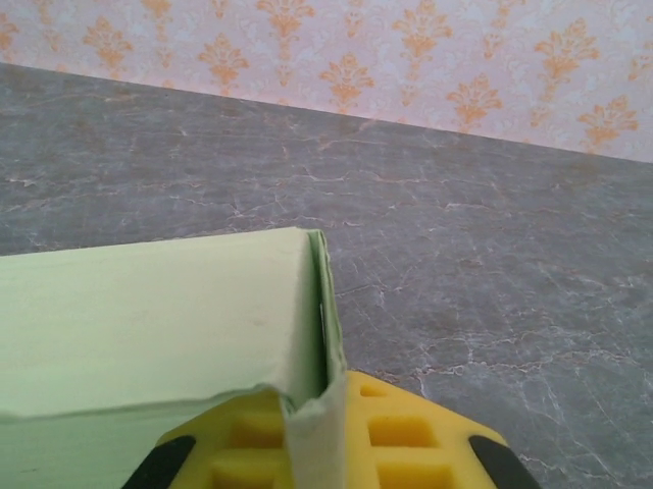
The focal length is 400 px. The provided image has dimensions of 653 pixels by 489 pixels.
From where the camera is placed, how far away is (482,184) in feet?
1.215

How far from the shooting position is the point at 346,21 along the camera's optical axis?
407 mm

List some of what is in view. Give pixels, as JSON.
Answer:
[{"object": "box", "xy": [153, 316]}]

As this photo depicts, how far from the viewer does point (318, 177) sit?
1.157 feet

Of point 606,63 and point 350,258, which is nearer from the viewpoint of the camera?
point 350,258

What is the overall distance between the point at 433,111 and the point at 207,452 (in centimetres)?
45.1

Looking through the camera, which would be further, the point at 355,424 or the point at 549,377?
the point at 549,377

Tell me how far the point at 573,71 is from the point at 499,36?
3.39 inches

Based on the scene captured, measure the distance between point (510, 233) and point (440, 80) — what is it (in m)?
0.202

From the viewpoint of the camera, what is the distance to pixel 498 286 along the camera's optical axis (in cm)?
27.0

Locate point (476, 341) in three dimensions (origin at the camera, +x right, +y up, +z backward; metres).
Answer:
(0.086, -0.059, -0.234)

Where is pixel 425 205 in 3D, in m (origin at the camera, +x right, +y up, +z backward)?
(0.080, 0.030, -0.336)

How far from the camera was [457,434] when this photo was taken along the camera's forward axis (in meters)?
0.063

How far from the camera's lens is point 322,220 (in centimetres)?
30.7

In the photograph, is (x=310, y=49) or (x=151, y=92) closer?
(x=310, y=49)

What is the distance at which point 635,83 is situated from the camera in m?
0.399

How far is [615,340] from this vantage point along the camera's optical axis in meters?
0.244

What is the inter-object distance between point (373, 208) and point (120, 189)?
0.201m
